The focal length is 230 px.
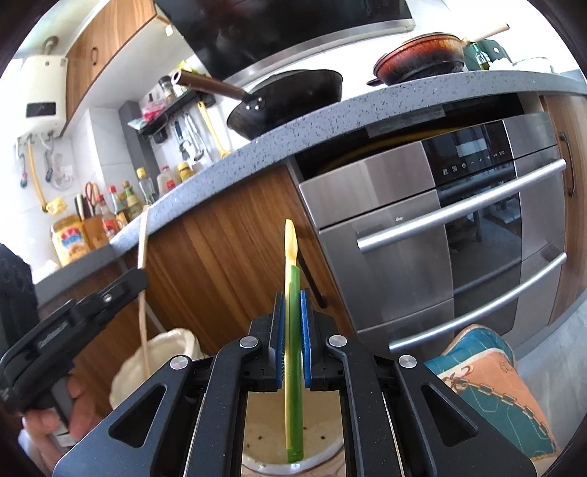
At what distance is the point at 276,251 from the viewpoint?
369mm

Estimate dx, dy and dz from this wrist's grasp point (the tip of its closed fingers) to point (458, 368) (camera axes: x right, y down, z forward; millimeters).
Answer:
(160, 87, 21)

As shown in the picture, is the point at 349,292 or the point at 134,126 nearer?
the point at 349,292

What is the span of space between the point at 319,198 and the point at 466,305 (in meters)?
0.36

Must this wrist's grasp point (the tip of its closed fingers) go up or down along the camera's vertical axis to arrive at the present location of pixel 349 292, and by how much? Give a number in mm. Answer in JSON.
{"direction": "down", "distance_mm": 49}

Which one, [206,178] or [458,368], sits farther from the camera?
[206,178]

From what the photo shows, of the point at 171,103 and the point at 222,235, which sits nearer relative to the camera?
the point at 222,235

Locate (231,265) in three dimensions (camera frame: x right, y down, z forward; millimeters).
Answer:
(-112, 41, 393)

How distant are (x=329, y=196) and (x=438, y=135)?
0.20 metres

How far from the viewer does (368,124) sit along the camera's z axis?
0.837 feet

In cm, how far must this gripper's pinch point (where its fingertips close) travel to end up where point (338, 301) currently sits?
27.0

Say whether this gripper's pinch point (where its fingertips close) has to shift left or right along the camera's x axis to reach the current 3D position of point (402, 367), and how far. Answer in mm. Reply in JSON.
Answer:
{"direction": "right", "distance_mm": 36}

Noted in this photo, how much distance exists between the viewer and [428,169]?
0.932 ft

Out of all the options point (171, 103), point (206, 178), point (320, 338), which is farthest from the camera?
point (171, 103)

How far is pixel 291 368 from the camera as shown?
0.09m

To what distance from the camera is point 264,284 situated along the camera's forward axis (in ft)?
1.29

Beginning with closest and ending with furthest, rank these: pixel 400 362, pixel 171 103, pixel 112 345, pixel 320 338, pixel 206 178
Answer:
pixel 400 362
pixel 320 338
pixel 206 178
pixel 112 345
pixel 171 103

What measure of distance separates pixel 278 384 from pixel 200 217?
356mm

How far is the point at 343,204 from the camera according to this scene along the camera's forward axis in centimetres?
32.6

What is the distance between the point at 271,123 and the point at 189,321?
0.52m

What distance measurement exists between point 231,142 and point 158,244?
62.8 cm

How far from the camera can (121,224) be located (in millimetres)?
655

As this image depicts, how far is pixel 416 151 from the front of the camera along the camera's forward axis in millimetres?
279

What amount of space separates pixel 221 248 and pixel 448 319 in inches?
18.18

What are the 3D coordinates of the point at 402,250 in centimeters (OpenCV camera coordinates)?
(17.3, 1.2, 33.1)

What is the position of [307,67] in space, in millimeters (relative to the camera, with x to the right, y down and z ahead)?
(55, -714, 721)

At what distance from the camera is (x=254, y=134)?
0.55 m
